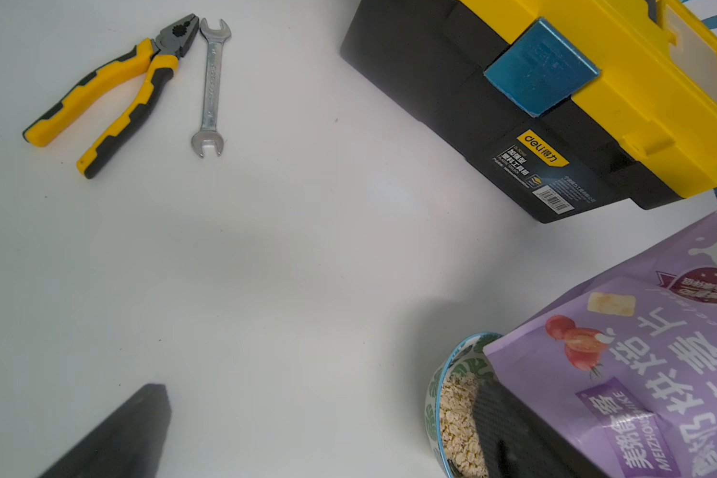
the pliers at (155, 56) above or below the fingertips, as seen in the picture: above
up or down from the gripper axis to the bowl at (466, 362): down
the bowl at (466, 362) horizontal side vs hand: right
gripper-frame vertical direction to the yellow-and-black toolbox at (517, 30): up
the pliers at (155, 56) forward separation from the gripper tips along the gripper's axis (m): 0.242
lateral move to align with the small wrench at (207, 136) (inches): left by 3.9
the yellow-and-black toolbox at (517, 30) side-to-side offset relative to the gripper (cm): right by 16.0
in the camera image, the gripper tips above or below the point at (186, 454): above
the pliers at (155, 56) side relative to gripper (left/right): left
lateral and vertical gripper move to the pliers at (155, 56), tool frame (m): left by 0.141, up by 0.075
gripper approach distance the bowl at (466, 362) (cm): 12.9
